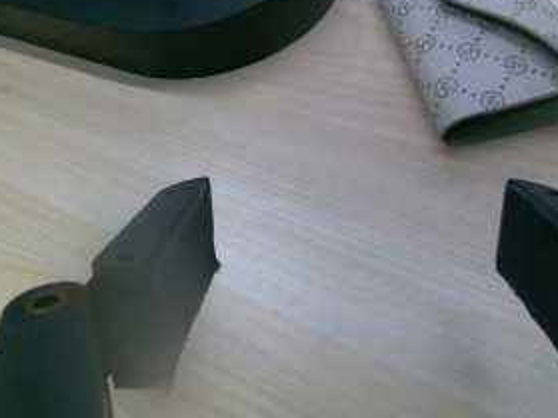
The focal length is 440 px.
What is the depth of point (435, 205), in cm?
15.8
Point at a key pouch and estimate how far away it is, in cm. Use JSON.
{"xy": [507, 71], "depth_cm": 16.0}
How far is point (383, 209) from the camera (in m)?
0.160
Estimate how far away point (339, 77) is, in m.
0.197
